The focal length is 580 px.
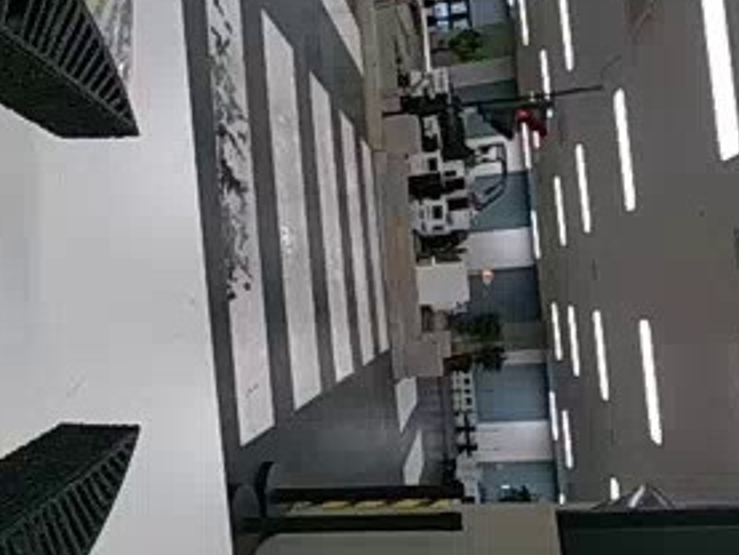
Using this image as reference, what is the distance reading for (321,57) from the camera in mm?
4542

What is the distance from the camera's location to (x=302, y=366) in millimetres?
3330

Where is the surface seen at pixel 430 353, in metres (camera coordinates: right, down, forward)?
(0.708, 0.890, 6.819)

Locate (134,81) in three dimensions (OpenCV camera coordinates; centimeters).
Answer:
(-20.7, -17.3, 50.0)

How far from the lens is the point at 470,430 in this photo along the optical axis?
11.440m

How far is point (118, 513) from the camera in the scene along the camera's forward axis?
42.5 centimetres

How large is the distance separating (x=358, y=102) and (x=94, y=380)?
231.36 inches

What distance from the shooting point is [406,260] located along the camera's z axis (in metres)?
7.720

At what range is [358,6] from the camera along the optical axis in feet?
21.007

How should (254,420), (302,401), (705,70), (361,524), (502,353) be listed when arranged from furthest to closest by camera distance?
(502,353), (705,70), (302,401), (254,420), (361,524)

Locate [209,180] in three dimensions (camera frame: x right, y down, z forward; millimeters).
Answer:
(-660, -401, 2356)

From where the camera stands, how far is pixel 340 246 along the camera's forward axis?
14.879 feet

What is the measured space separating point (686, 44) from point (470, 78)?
7.303 m

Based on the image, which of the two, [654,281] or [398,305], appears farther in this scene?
[398,305]

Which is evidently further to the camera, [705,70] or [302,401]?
[705,70]

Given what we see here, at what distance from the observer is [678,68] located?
4.532m

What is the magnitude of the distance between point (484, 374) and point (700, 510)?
1030.7 centimetres

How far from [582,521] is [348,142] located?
14.086ft

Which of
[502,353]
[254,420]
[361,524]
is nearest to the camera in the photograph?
[361,524]

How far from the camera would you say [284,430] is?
2933 millimetres

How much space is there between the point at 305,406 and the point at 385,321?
3.069 metres

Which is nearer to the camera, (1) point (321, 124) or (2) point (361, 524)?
(2) point (361, 524)

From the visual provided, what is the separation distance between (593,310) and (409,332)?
305.7 centimetres
